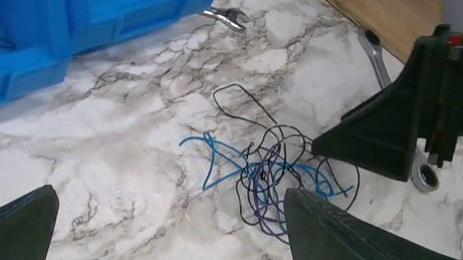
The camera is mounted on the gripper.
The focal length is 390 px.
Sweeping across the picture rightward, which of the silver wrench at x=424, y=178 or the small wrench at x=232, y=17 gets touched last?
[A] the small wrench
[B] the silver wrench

B

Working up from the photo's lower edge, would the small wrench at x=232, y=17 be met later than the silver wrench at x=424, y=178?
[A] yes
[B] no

A

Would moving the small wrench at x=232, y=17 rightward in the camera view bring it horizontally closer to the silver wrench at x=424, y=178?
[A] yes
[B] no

A

